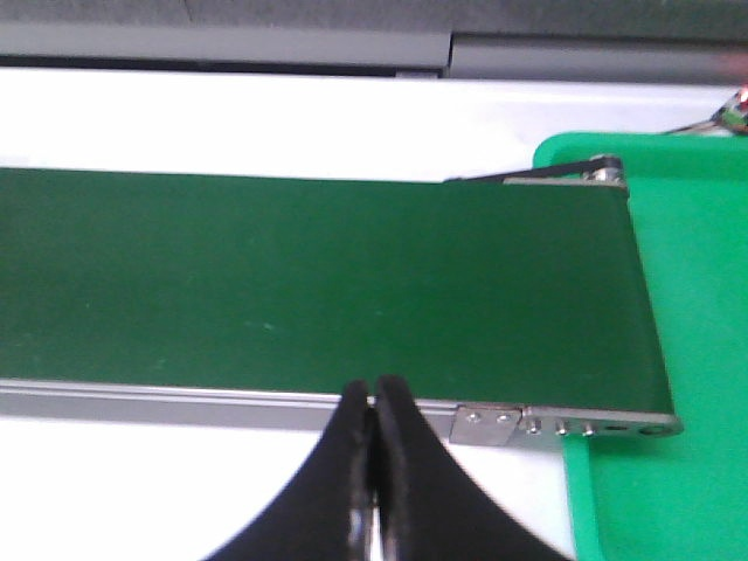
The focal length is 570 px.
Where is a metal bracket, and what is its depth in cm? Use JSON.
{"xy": [479, 426], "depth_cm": 31.7}
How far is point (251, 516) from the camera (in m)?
0.34
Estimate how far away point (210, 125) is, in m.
0.50
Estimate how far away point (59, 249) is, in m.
0.35
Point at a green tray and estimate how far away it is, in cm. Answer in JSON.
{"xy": [669, 497], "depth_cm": 33.5}
